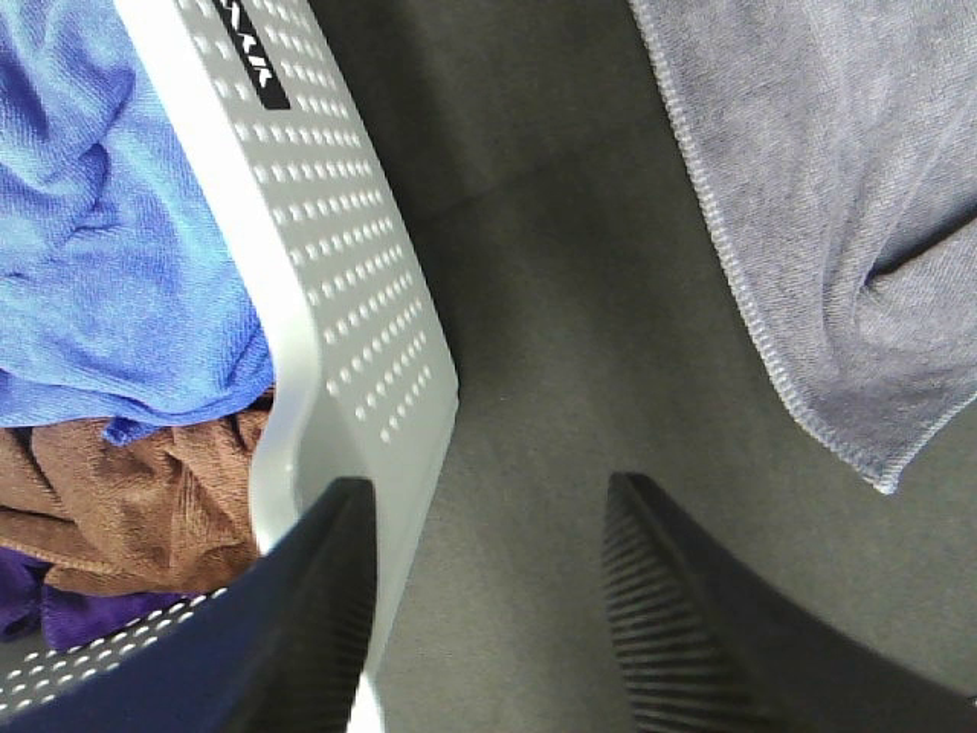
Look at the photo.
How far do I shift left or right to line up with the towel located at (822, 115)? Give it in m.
Right 0.125 m.

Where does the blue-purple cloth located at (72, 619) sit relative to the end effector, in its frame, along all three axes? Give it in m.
Left 0.157 m, then down 0.134 m, then forward 0.135 m.

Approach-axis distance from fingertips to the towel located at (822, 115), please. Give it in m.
~0.184 m.

